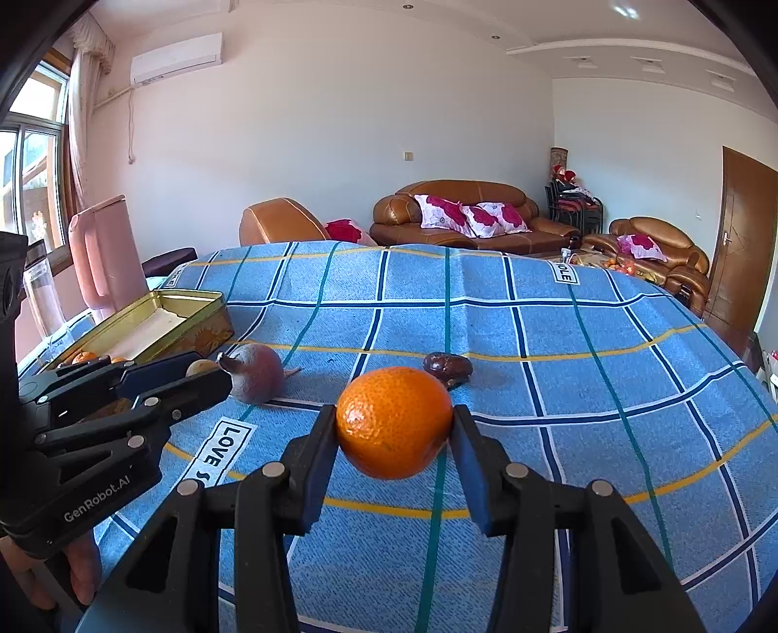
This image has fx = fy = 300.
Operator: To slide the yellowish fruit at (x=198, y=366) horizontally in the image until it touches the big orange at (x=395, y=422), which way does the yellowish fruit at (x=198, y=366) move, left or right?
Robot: right
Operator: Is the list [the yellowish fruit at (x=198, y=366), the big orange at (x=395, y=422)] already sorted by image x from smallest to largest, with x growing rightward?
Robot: yes
